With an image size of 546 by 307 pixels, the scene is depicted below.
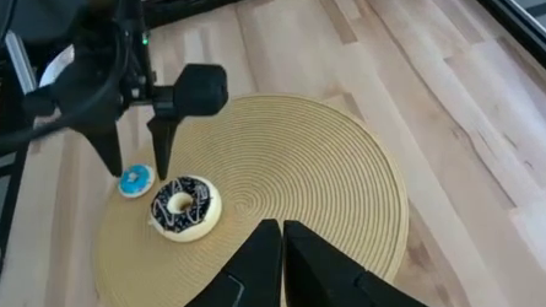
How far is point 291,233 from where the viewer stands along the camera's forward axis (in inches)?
3.85

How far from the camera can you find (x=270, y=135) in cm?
52.7

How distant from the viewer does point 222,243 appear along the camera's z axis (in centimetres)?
44.1

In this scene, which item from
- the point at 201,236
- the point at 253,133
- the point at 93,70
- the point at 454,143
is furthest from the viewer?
the point at 253,133

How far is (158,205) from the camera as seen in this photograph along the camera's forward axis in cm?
45.3

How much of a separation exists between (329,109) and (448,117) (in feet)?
0.473

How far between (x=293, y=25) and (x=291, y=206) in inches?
13.55

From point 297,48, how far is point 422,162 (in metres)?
0.273

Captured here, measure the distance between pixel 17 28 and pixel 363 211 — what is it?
35.3 cm

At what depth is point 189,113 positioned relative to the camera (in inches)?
13.75

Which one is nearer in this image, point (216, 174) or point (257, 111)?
point (216, 174)

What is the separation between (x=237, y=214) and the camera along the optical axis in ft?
1.512

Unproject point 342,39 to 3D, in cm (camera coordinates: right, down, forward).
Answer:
(10.5, -17.1, 62.0)

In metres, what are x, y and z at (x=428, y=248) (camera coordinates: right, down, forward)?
(0.155, 0.095, 0.401)

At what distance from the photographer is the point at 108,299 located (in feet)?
1.393

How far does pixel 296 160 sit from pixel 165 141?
177 millimetres

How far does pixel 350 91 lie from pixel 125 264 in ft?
1.189

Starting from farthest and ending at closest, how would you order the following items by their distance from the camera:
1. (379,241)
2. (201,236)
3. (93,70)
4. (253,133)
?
(253,133) > (201,236) > (379,241) > (93,70)

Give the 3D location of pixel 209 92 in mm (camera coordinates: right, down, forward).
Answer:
(-55, -52, 342)

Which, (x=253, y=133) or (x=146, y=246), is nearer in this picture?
(x=146, y=246)

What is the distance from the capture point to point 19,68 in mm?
672

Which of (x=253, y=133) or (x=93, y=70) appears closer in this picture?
(x=93, y=70)

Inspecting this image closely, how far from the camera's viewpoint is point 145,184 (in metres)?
0.498
